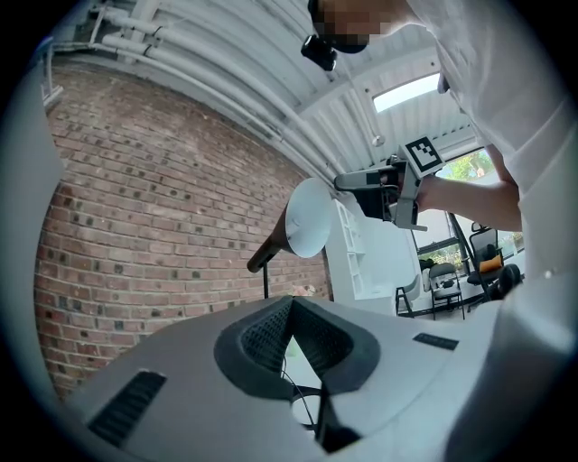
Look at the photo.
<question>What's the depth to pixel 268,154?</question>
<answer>About 1.38 meters</answer>
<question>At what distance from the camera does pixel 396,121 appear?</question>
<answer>About 1.47 meters</answer>
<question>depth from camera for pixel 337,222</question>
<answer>About 1.54 meters</answer>
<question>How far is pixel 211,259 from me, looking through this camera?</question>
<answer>About 0.67 meters</answer>
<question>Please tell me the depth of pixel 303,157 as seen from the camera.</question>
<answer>About 1.72 meters</answer>
